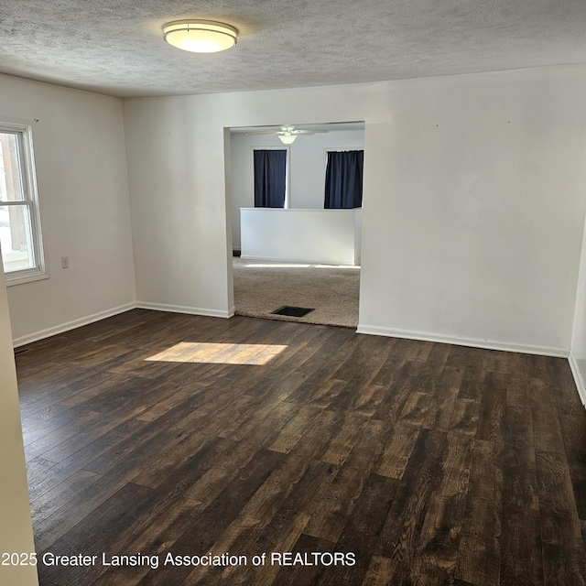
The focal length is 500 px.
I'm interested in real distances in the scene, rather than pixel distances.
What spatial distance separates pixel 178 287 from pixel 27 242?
5.44 ft

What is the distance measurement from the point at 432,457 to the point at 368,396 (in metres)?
0.85

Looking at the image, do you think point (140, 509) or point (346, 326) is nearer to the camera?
point (140, 509)

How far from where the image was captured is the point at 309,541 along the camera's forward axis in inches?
82.0

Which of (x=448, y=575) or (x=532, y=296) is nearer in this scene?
(x=448, y=575)

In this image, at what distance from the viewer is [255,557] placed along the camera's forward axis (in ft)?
6.54

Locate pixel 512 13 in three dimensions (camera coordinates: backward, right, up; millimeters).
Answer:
(-2668, 1173, 1496)

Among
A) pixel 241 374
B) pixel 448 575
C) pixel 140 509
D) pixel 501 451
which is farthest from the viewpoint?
pixel 241 374

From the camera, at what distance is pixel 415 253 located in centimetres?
469

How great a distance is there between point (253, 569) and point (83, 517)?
2.74 ft

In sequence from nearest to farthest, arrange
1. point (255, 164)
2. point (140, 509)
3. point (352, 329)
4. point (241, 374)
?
point (140, 509)
point (241, 374)
point (352, 329)
point (255, 164)

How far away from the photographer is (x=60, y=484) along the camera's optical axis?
247 cm

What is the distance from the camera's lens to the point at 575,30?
9.80 feet

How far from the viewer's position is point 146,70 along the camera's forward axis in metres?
4.05

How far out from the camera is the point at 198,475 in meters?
2.55

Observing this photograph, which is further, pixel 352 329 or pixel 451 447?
pixel 352 329

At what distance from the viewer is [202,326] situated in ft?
17.3

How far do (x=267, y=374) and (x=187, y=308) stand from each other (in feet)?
7.24

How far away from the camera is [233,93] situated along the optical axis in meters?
5.10

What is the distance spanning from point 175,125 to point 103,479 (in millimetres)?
4004

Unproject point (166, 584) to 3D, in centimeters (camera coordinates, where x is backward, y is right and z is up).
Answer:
(-186, -47, -108)

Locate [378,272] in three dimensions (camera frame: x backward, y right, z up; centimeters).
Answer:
(-489, 84, 20)

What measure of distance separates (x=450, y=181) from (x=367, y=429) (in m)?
2.48
